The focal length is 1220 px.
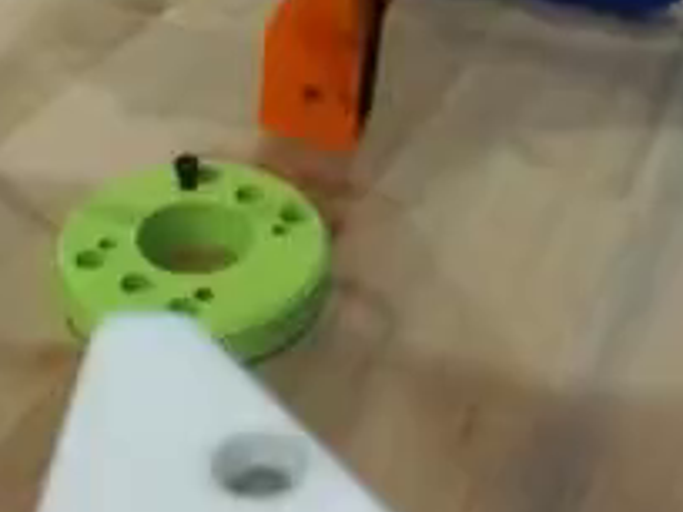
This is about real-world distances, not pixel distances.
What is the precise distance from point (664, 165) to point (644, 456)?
0.155m

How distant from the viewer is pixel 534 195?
1.521 ft

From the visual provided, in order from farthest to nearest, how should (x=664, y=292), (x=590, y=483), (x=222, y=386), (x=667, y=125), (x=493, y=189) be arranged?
(x=667, y=125) > (x=493, y=189) > (x=664, y=292) > (x=590, y=483) > (x=222, y=386)

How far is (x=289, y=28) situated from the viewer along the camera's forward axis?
444 millimetres

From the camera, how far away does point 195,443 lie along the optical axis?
0.140 metres

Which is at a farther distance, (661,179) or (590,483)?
(661,179)

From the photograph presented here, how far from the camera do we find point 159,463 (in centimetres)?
13.7

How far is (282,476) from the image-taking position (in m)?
0.141

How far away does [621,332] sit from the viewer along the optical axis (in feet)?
1.337

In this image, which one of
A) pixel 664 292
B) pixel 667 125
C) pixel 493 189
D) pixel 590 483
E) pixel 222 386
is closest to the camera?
pixel 222 386

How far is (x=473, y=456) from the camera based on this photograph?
1.199 feet

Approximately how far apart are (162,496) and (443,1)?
1.550 feet

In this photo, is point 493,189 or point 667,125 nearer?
point 493,189

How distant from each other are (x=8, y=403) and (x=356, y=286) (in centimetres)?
11.8

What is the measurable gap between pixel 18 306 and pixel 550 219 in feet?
0.628

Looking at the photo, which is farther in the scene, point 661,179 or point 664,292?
point 661,179

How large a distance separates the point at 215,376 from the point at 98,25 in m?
0.423

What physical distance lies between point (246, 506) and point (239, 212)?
292 millimetres

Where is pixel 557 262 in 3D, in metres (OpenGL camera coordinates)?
(0.078, -0.002, -0.435)

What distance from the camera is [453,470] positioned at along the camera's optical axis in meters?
0.362

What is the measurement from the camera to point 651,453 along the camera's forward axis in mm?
369

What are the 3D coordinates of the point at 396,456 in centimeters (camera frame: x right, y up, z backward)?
(1.7, -5.9, -36.5)

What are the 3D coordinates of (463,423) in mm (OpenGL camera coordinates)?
(38, -51, -376)
